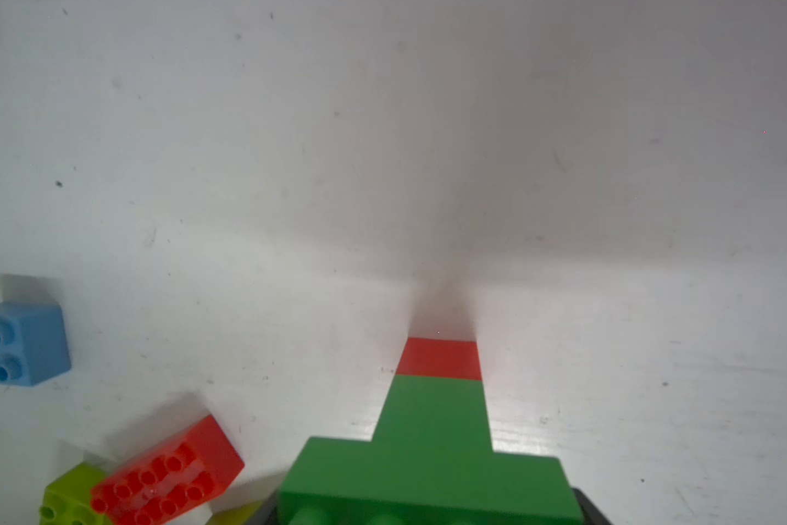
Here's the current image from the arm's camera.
(1) Would a 0.04 metres advance of the gripper leave its fingertips short of the spot where they're even with the blue brick near [8, 336]? (yes/no)
Solution: yes
(2) quick one: gripper goes right, does it move away from the blue brick near [8, 336]? (yes/no)
Solution: yes
